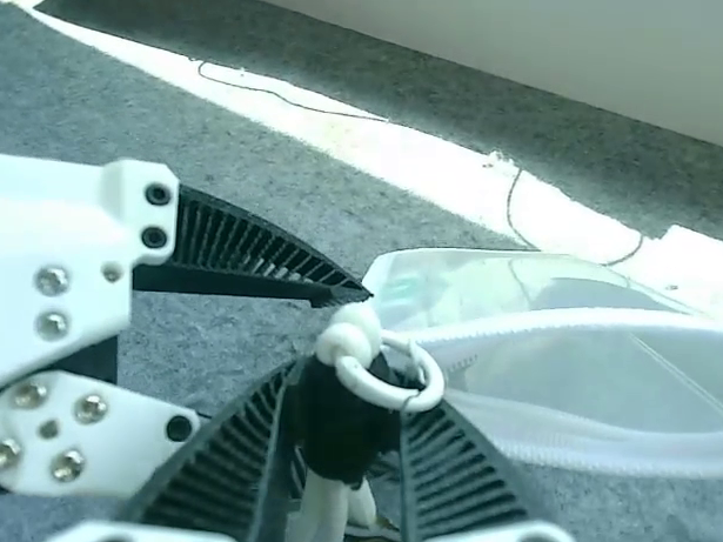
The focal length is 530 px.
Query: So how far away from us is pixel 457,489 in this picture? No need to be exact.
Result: 9cm.
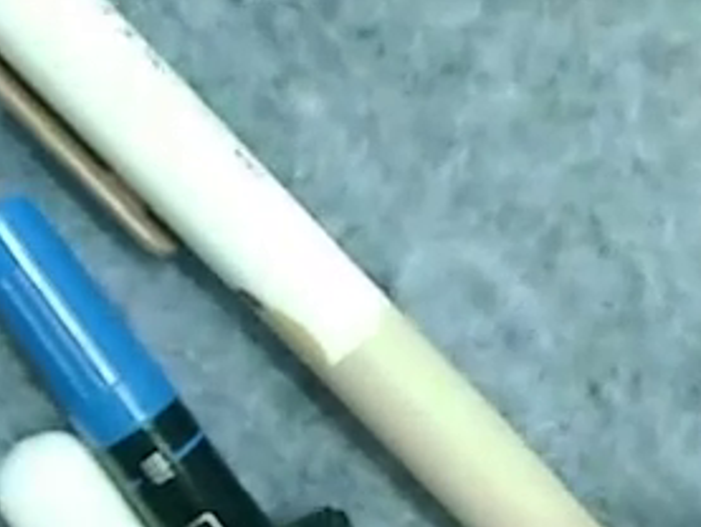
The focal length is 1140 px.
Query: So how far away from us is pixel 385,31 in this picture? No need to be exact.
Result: 12cm.
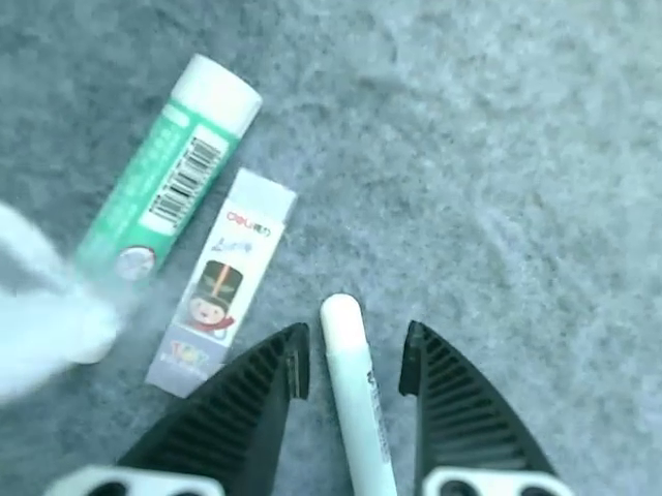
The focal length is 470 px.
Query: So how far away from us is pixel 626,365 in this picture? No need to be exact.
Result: 14cm.
